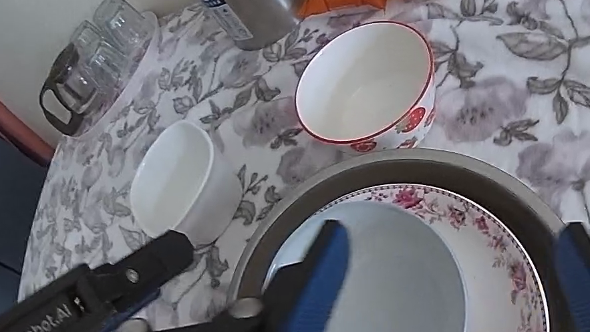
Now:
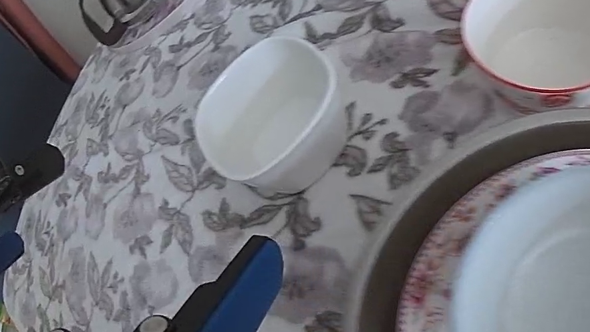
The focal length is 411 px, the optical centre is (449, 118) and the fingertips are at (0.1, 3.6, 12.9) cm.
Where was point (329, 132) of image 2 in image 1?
[220, 194]
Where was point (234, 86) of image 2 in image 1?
[155, 165]
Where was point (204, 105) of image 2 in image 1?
[135, 183]
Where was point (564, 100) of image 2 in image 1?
[370, 145]
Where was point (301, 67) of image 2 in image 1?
[195, 144]
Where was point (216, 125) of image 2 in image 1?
[146, 198]
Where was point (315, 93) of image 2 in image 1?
[203, 167]
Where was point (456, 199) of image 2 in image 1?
[288, 237]
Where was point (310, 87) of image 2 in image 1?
[200, 162]
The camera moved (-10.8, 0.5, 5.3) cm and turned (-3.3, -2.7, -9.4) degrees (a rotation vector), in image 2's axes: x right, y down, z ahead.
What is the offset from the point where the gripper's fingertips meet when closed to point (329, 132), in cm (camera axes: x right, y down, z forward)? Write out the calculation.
In image 1: (220, 194)
Lens distortion: too large to triangulate
Depth ~ 26.5 cm
Right of the camera ~ -8.0 cm
Down from the camera ~ 0.9 cm
From the fingertips = (right, down, depth) - fingertips = (-8.0, 0.9, 26.5) - (0.1, 3.6, 12.9) = (-8.1, -2.7, 13.6) cm
Between the fingers? no
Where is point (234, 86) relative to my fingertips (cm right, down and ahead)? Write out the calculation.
In image 1: (155, 165)
Lens distortion: too large to triangulate
Depth ~ 29.0 cm
Right of the camera ~ -16.8 cm
Down from the camera ~ -2.5 cm
From the fingertips = (right, down, depth) - fingertips = (-16.8, -2.5, 29.0) - (0.1, 3.6, 12.9) = (-16.9, -6.1, 16.1) cm
Between the fingers? no
